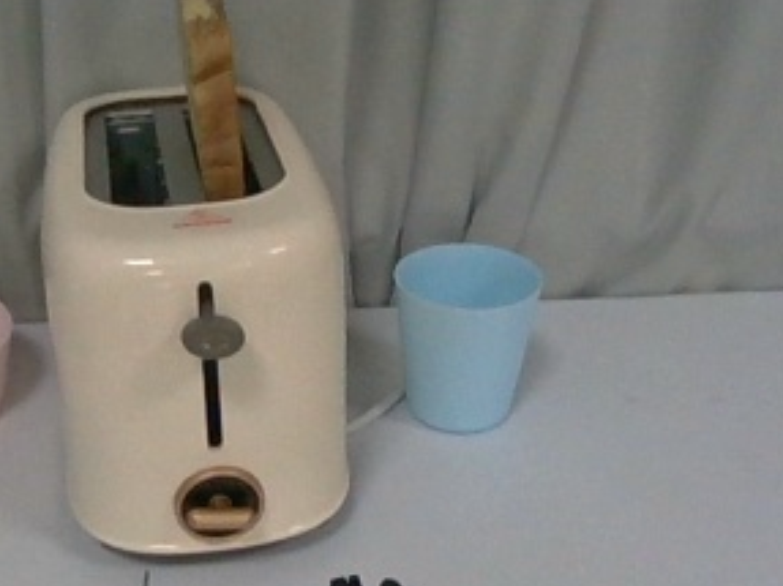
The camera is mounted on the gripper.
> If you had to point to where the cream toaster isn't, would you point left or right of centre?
Right.
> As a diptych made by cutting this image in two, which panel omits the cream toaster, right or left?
Right.
